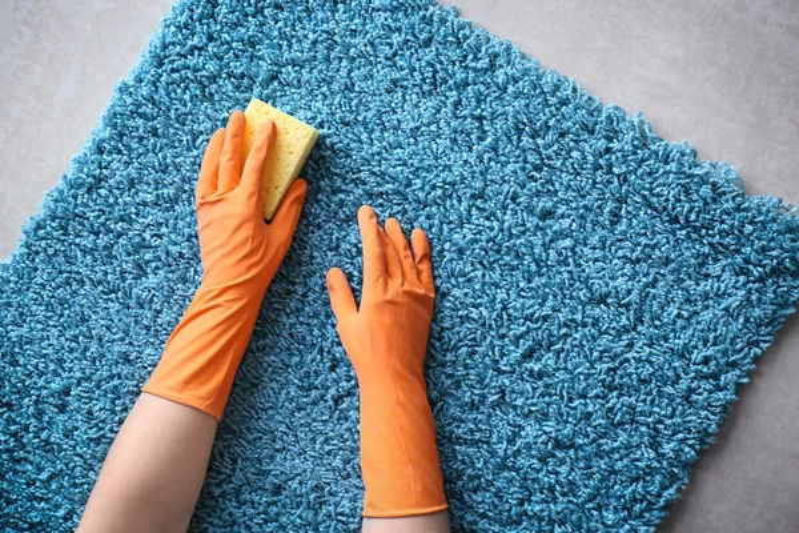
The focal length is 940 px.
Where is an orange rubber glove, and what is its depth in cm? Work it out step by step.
Position in the image: (392, 368)
Edges: (370, 208), (402, 515)
Span in the image = sqrt((402 - 370)**2 + (515 - 208)**2) = 309 px
Real span ~ 28.2 cm
Depth = focal length * real span / span in the image = 940 * 28.2 / 309 = 85.8 cm
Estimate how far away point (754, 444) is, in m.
0.88
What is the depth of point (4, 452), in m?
0.89
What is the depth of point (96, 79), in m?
0.93
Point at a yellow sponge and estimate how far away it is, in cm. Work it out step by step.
Position in the image: (280, 151)
Edges: (270, 219), (274, 108)
Span in the image = sqrt((274 - 270)**2 + (219 - 108)**2) = 111 px
Real span ~ 10.4 cm
Depth = focal length * real span / span in the image = 940 * 10.4 / 111 = 88.1 cm
